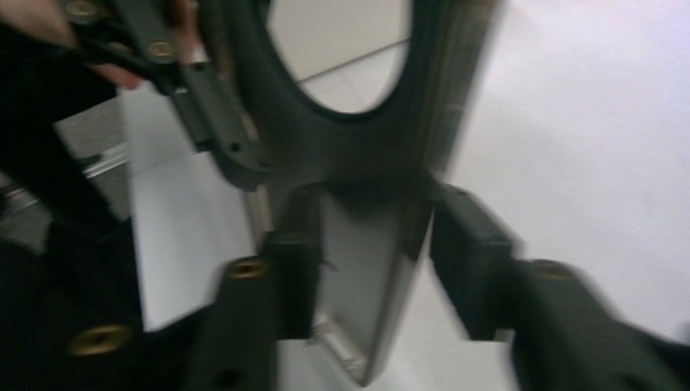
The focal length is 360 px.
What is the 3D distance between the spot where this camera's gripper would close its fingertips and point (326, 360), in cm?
12.1

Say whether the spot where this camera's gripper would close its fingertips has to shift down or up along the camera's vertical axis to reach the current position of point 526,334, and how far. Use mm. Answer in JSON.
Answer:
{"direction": "down", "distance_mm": 19}

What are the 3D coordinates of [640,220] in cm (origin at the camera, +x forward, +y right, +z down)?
(20.9, 17.6, 1.5)

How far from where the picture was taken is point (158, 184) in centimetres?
28.4

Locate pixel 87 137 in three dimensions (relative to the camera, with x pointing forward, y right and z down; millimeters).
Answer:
(1361, -997, -222)

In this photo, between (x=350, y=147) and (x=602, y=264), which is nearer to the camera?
(x=350, y=147)

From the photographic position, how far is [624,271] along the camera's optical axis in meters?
0.195

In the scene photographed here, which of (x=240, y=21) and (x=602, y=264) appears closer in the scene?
(x=240, y=21)

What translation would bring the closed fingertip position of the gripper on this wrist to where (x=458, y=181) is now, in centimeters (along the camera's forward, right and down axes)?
(12.9, 6.9, -1.6)

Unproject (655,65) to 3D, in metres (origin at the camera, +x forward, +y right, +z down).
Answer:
(0.266, 0.235, -0.098)

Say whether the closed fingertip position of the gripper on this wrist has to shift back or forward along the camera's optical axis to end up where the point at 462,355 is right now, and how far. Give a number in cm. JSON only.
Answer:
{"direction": "forward", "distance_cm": 7.4}

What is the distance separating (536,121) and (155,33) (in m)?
0.249

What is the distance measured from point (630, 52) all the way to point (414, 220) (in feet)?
0.995

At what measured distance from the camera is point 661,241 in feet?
0.657

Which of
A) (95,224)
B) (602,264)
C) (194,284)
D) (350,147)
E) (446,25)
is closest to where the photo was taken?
(446,25)

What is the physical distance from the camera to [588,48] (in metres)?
0.287

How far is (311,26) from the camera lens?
0.891ft

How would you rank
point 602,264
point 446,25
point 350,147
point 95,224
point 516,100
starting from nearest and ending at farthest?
point 446,25
point 350,147
point 602,264
point 516,100
point 95,224

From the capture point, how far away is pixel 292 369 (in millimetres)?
197

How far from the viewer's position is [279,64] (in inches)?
4.07

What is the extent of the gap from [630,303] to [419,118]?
0.631 feet

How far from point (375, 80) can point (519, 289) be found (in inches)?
10.41

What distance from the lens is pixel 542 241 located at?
0.692 feet

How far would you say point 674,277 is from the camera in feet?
0.623

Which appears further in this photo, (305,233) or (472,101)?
(472,101)

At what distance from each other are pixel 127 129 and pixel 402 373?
1.018 ft

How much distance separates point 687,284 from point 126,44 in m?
0.278
